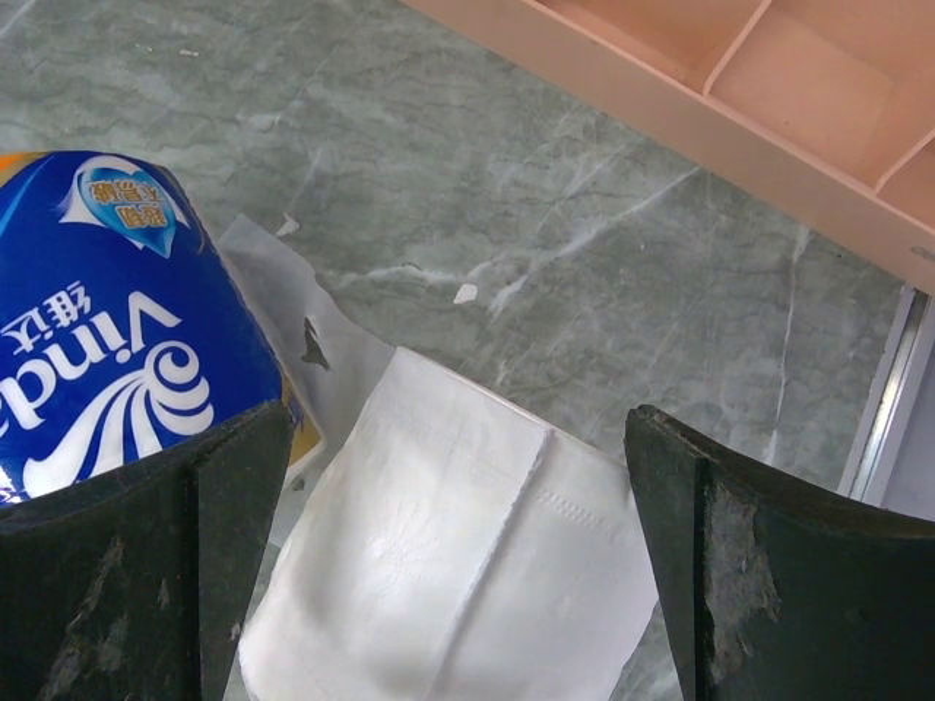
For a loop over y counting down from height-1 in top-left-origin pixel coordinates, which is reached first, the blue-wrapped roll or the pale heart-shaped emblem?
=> the blue-wrapped roll
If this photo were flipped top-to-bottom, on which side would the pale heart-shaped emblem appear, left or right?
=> left
